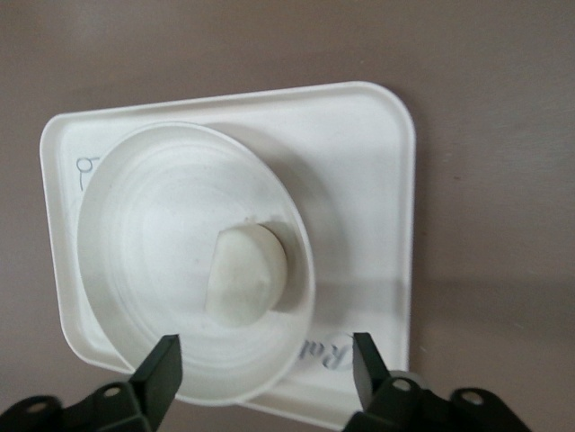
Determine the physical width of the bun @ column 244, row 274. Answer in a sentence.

The real width of the bun @ column 244, row 274 is roughly 0.052 metres.

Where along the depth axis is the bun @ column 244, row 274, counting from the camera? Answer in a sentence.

By my estimate, the bun @ column 244, row 274 is 0.221 metres from the camera.

